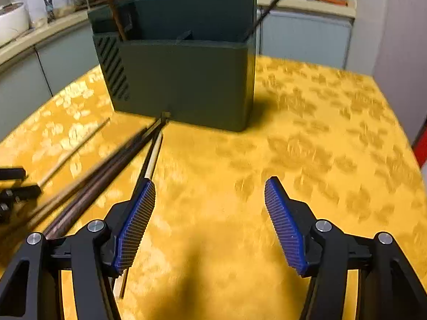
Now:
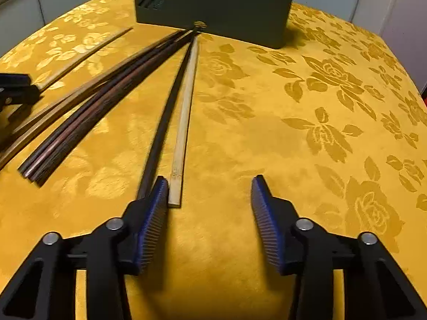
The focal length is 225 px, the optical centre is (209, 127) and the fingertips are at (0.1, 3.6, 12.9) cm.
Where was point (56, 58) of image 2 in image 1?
[47, 152]
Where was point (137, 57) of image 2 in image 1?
[108, 159]
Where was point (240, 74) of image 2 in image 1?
[193, 174]
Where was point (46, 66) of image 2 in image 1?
[39, 160]
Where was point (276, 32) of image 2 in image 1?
[234, 118]
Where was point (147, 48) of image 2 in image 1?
[117, 148]
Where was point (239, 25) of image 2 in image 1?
[202, 113]
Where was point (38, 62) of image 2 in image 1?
[33, 153]
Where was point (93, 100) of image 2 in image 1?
[73, 203]
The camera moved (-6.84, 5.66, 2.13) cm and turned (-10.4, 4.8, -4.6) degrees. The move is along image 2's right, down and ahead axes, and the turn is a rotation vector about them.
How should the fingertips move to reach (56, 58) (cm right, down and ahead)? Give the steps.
In image 1: (47, 152)
Lens distortion: too large to triangulate
Depth ≈ 22.3 cm
Right of the camera ≈ -19.1 cm
Down from the camera ≈ -8.6 cm
From the fingertips = (right, down, depth) - fingertips = (-19.1, -8.6, 22.3) - (0.1, 3.6, 12.9) = (-19.2, -12.2, 9.4) cm
Would the fingertips close on that exact spot? no
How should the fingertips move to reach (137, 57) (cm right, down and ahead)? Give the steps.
In image 1: (108, 159)
Lens distortion: too large to triangulate
Depth ≈ 20.9 cm
Right of the camera ≈ -7.3 cm
Down from the camera ≈ -7.0 cm
From the fingertips = (right, down, depth) - fingertips = (-7.3, -7.0, 20.9) - (0.1, 3.6, 12.9) = (-7.4, -10.6, 8.0) cm
Would the fingertips close on that exact spot? no
